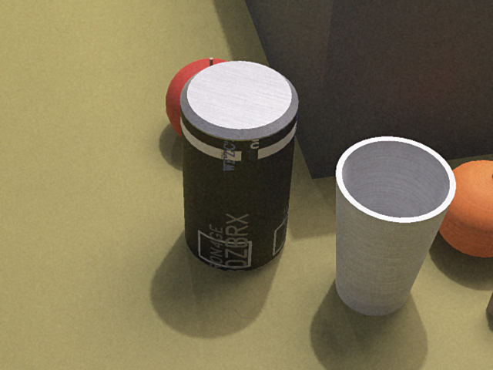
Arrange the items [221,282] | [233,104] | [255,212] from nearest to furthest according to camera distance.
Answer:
[233,104] < [255,212] < [221,282]

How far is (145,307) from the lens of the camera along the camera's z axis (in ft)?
1.717

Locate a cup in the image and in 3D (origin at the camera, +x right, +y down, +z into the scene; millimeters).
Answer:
(382, 241), at (73, 30, 463)

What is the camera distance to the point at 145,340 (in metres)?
0.507

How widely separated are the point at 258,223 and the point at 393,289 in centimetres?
8.8

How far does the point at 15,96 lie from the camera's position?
65.5 centimetres

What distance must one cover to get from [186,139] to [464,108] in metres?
0.212

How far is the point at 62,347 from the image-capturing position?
0.503 m

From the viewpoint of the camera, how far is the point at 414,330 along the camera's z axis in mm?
518

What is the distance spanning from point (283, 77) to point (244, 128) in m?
0.048

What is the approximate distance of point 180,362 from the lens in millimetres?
498

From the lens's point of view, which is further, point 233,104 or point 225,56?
point 225,56

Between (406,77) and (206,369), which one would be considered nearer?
(206,369)

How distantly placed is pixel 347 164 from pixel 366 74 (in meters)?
0.085

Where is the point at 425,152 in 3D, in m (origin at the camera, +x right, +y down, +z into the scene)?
(0.101, -0.018, 0.486)

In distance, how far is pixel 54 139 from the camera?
0.623 m

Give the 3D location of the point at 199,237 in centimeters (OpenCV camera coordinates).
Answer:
(-2.9, 3.2, 52.8)

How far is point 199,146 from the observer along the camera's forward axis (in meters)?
0.471
